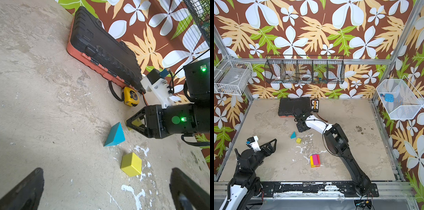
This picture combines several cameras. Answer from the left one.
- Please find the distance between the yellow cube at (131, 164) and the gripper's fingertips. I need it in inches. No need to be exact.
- Close to 7 inches.
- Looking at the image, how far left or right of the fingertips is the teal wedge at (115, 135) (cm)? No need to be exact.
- It comes to 2 centimetres right.
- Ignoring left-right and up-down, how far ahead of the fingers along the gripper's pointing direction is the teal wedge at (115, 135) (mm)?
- Close to 144 millimetres.
